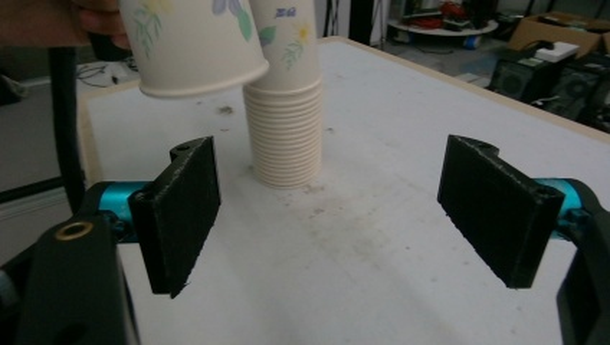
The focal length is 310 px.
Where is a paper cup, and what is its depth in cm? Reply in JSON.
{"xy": [193, 38], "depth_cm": 13.8}
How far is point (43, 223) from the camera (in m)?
1.142
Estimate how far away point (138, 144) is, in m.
0.385
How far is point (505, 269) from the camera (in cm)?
8.1
